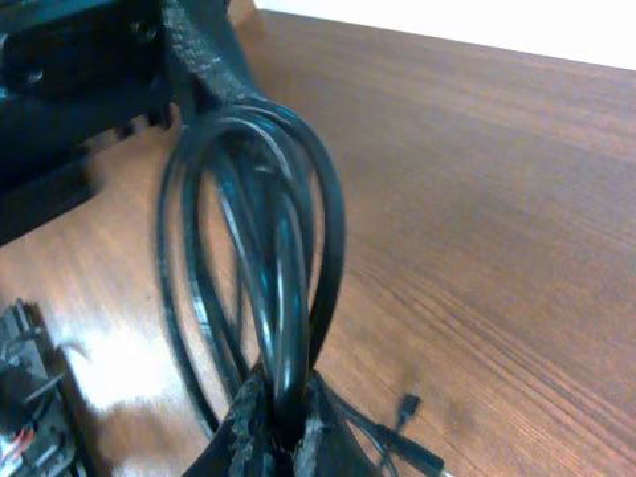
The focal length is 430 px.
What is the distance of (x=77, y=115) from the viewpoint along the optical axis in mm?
149

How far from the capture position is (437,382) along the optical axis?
37.9 cm

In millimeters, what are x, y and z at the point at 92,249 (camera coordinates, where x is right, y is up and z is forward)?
(-350, -17, 644)

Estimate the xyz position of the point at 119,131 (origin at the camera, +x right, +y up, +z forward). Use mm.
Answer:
(-79, 42, 166)

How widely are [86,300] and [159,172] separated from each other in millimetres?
247

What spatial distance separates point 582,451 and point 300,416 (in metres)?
0.335

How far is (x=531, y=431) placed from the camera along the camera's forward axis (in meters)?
0.337

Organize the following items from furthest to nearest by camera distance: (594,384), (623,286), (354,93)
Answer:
(354,93) → (623,286) → (594,384)

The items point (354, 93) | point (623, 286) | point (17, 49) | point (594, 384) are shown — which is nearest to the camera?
point (17, 49)

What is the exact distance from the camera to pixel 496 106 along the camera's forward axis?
22.46 inches

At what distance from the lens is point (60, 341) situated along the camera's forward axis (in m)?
0.545

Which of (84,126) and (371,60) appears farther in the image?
(371,60)

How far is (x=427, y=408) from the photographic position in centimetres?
36.8

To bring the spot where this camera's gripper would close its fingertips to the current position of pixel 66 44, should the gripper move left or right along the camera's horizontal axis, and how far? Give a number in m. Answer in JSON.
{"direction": "left", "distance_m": 0.073}

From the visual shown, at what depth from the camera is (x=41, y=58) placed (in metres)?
0.127

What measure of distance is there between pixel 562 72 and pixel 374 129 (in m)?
0.250

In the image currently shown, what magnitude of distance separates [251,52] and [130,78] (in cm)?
82.1

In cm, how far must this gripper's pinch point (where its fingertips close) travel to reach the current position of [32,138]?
12.5

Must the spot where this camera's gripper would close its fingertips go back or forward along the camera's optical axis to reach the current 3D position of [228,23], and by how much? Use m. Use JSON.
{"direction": "forward", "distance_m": 0.045}

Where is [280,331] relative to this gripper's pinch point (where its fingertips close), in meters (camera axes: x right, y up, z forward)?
(-0.002, 0.015, -0.007)

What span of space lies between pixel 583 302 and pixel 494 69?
378mm

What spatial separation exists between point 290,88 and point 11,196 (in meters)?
0.666

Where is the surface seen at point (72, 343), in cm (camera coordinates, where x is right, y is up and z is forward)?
(-31.7, -13.6, 53.5)

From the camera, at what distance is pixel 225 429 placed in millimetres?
66

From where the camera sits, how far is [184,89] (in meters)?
0.156

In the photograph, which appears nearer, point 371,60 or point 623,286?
point 623,286

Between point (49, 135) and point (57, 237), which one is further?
point (57, 237)
